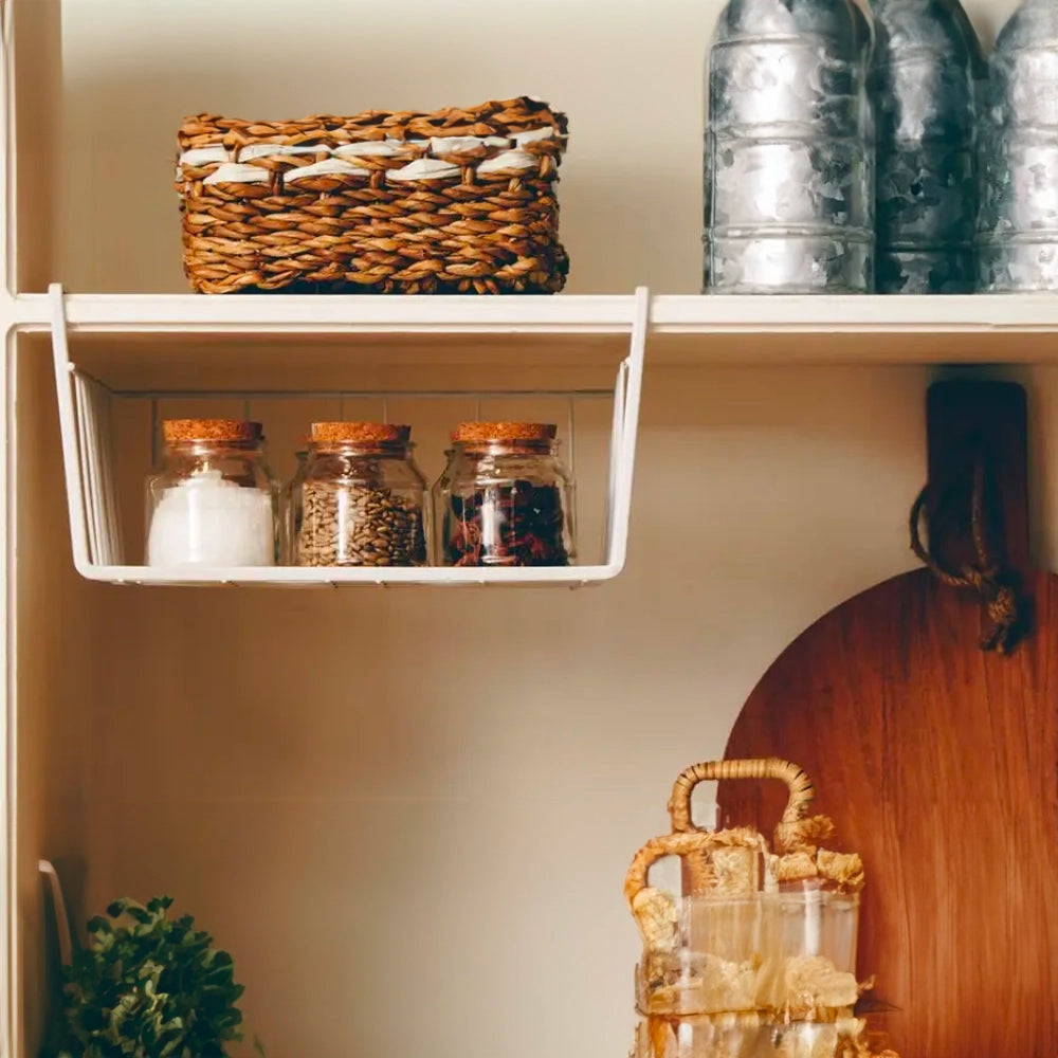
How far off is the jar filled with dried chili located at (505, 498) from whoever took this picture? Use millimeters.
approximately 1500 mm
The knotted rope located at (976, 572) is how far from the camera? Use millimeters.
approximately 1710 mm
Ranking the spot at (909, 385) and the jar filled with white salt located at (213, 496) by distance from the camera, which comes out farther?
the spot at (909, 385)
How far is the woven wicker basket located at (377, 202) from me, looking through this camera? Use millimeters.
approximately 1479 mm
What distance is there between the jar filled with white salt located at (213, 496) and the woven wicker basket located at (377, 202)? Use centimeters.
approximately 22 cm
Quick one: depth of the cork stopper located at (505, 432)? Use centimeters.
approximately 150 cm
